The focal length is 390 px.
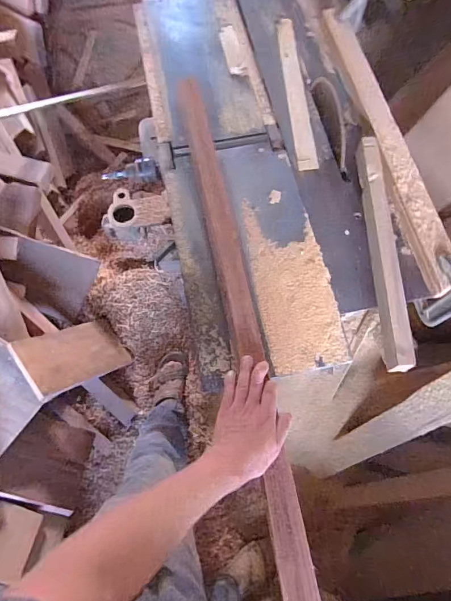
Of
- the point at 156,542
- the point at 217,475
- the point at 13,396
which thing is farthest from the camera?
the point at 13,396

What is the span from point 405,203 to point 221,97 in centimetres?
46.4

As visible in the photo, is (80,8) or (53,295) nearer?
(53,295)

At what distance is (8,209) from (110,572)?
121.7 centimetres

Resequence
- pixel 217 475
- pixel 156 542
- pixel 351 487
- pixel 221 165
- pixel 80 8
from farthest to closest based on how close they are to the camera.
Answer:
pixel 80 8
pixel 351 487
pixel 221 165
pixel 217 475
pixel 156 542

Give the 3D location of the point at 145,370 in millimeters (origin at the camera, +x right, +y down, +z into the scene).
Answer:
(-255, 224, 1252)

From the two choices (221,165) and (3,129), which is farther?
(3,129)

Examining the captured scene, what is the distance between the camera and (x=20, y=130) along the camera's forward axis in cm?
144.6

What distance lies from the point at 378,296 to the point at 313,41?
26.84 inches

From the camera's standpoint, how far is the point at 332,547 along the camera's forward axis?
3.556ft

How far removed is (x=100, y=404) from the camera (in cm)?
120.7

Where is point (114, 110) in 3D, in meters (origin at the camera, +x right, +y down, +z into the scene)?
(-0.494, -0.845, 1.744)

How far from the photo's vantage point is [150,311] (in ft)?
4.17

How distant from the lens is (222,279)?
69.7 cm

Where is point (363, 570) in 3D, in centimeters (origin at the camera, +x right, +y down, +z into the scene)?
(36.2, 70.8, 102.9)

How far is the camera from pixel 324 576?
1076 millimetres

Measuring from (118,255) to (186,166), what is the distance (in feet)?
1.98

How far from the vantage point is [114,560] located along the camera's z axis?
34.2 centimetres

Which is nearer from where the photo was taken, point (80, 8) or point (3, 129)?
point (3, 129)

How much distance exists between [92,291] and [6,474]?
564 millimetres

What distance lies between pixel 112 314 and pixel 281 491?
0.86 metres

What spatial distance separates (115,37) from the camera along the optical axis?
2054 mm

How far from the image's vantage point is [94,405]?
122.2 cm
